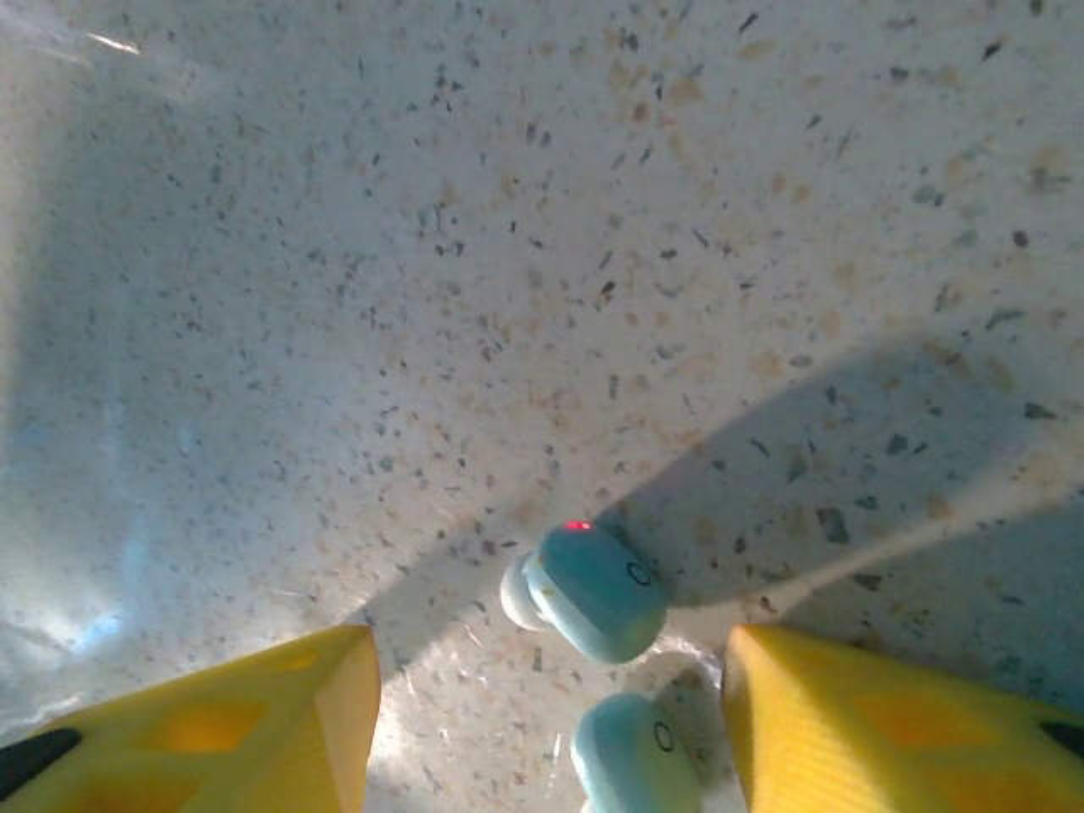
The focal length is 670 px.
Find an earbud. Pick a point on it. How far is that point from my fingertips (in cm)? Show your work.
Where the fingertips would meet: pixel (554, 659), depth: about 9.3 cm
Earbud: pixel (581, 583), depth: about 9.1 cm
Forward = object depth - fingertip depth = 9.1 - 9.3 = -0.2 cm
Right of the fingertips: about 0.4 cm
Down from the fingertips: about -1.1 cm
Total distance = sqrt(forward^2 + right^2 + down^2) = sqrt((-0.2)^2 + 0.4^2 + (-1.1)^2) = 1.2 cm
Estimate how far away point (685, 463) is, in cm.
9.4
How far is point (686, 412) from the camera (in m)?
0.09
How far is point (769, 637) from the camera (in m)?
0.08
